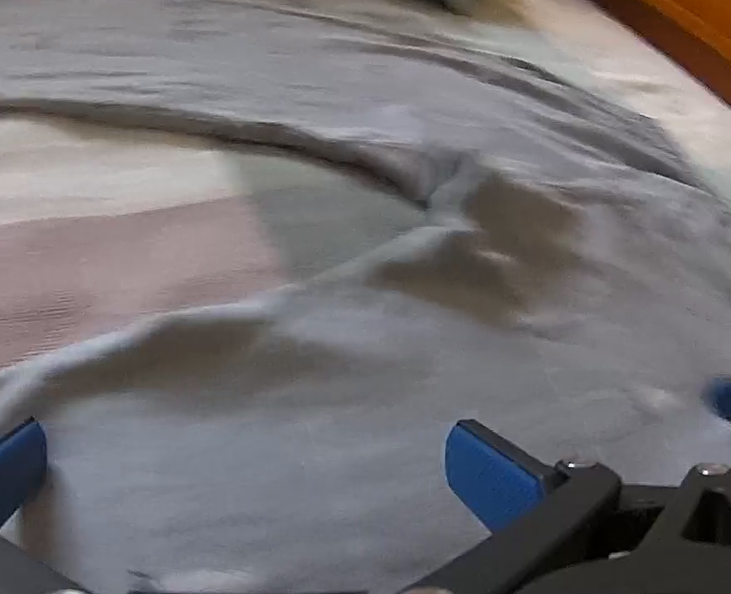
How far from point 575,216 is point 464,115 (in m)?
0.09

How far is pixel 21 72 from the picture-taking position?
0.26 metres

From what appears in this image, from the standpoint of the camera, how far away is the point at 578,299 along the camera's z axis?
25.9cm

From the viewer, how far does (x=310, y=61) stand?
35.2 cm

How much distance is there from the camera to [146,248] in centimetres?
20.6

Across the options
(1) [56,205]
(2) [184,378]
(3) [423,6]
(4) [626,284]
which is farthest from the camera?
(3) [423,6]

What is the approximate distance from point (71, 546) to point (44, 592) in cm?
7.5

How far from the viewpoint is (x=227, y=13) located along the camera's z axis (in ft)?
1.23

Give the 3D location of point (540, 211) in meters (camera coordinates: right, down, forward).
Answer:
(0.082, -0.039, 0.280)

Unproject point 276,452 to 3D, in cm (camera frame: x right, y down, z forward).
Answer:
(-2.3, 4.2, 16.2)

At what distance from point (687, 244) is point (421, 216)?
0.587ft

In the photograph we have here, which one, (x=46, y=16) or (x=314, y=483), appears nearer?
(x=314, y=483)

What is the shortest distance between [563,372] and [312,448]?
0.11 meters

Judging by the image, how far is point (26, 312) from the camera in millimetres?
169

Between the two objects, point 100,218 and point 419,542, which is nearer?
point 419,542

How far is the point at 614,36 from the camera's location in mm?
713

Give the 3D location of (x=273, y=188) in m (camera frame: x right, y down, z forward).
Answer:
(-0.037, -0.045, 0.250)

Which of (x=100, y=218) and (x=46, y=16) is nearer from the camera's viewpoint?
(x=100, y=218)

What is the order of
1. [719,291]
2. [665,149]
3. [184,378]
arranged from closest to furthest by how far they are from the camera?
[184,378] < [719,291] < [665,149]

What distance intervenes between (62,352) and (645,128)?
0.44 m

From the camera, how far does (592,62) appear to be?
1.898ft

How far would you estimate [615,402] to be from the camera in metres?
0.22

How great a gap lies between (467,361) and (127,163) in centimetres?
15.5
